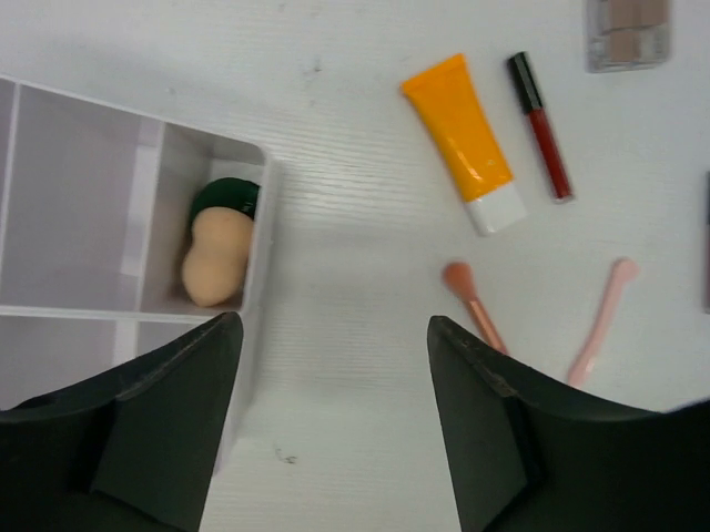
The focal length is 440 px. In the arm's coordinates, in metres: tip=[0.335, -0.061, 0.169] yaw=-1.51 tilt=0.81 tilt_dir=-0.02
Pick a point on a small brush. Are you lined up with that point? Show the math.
Small brush: pixel (457, 274)
Spot straight below the gripper: (324, 279)
Offset right in the picture ≈ 0.091 m
Offset up in the picture ≈ 0.003 m
Picture right, in the arm's axes = (cos(yaw), sin(yaw)) = (cos(-1.51), sin(-1.51)) = (0.061, -0.998)
Picture up, in the arm's axes = (-sin(yaw), cos(yaw)) = (0.998, 0.061)
Move = offset right × picture right + offset up × picture up = 0.091 × (0.061, -0.998) + 0.003 × (0.998, 0.061) = (0.009, -0.091) m
Goal = tip + move = (0.335, -0.061) + (0.009, -0.091) = (0.344, -0.152) m
Length of the move = √(0.009² + (-0.091)²) = 0.091 m
Lined up (within 0.02 m)? 0.091 ≥ 0.02, so no
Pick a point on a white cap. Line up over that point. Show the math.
White cap: pixel (496, 210)
Spot straight below the gripper: (324, 279)
Offset right in the picture ≈ 0.112 m
Offset up in the picture ≈ 0.047 m
Picture right, in the arm's axes = (cos(yaw), sin(yaw)) = (cos(-1.51), sin(-1.51)) = (0.061, -0.998)
Picture up, in the arm's axes = (-sin(yaw), cos(yaw)) = (0.998, 0.061)
Move = offset right × picture right + offset up × picture up = 0.112 × (0.061, -0.998) + 0.047 × (0.998, 0.061) = (0.054, -0.109) m
Goal = tip + move = (0.335, -0.061) + (0.054, -0.109) = (0.389, -0.170) m
Length of the move = √(0.054² + (-0.109)²) = 0.122 m
Lined up before moving (within 0.02 m)? 0.122 ≥ 0.02, so no
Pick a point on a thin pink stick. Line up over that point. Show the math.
Thin pink stick: pixel (625, 270)
Spot straight below the gripper: (324, 279)
Offset right in the picture ≈ 0.216 m
Offset up in the picture ≈ 0.005 m
Picture right, in the arm's axes = (cos(yaw), sin(yaw)) = (cos(-1.51), sin(-1.51)) = (0.061, -0.998)
Picture up, in the arm's axes = (-sin(yaw), cos(yaw)) = (0.998, 0.061)
Move = offset right × picture right + offset up × picture up = 0.216 × (0.061, -0.998) + 0.005 × (0.998, 0.061) = (0.018, -0.215) m
Goal = tip + move = (0.335, -0.061) + (0.018, -0.215) = (0.353, -0.276) m
Length of the move = √(0.018² + (-0.215)²) = 0.216 m
Lined up before moving (within 0.02 m)? 0.216 ≥ 0.02, so no
